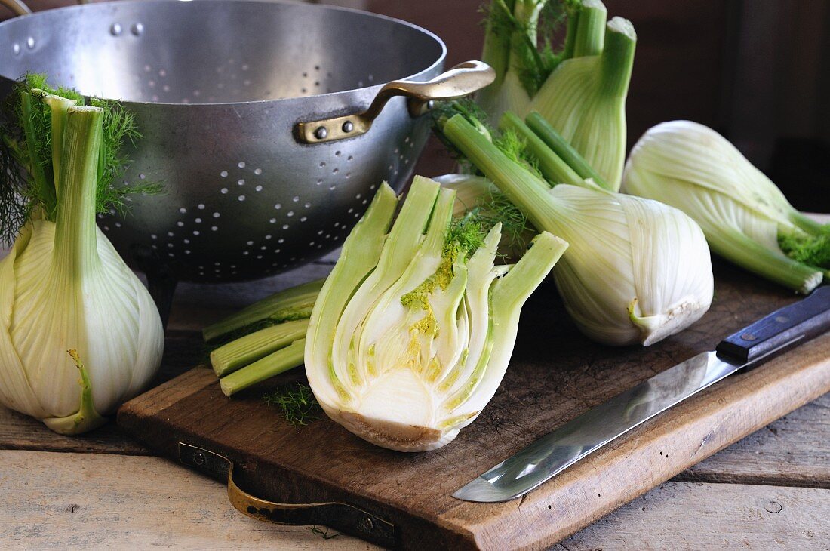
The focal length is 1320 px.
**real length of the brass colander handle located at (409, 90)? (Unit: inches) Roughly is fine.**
4

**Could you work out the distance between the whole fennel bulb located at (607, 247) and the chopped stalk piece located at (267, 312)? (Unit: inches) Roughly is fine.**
7

